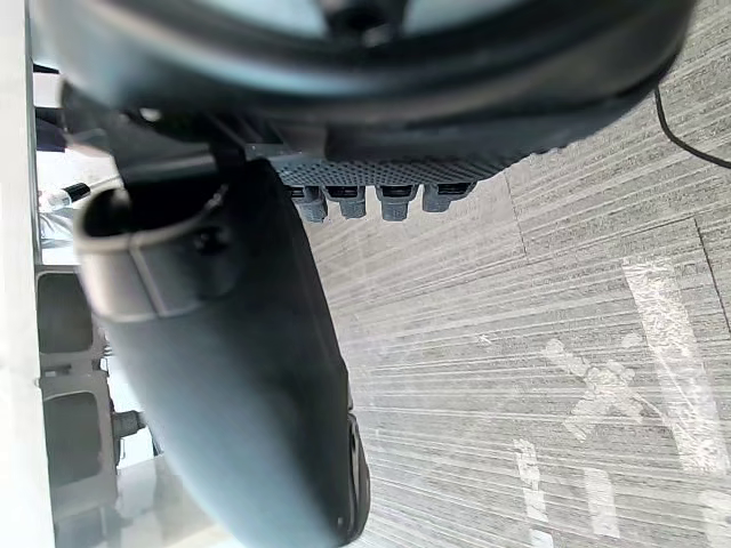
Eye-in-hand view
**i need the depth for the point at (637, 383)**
Roughly 53.3 centimeters from the viewpoint.

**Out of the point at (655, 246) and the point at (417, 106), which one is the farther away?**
It would be the point at (655, 246).

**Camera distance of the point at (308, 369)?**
About 6.3 centimeters from the camera.

